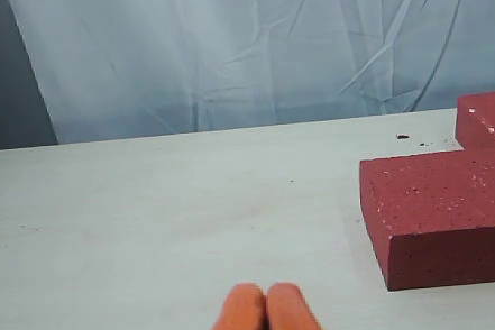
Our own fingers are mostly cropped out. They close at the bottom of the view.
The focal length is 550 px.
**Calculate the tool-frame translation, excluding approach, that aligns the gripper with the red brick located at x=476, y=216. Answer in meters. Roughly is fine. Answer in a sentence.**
Move the gripper 0.15 m to the right and 0.09 m down.

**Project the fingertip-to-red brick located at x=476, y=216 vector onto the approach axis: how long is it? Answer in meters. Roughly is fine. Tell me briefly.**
The red brick located at x=476, y=216: 0.26 m.

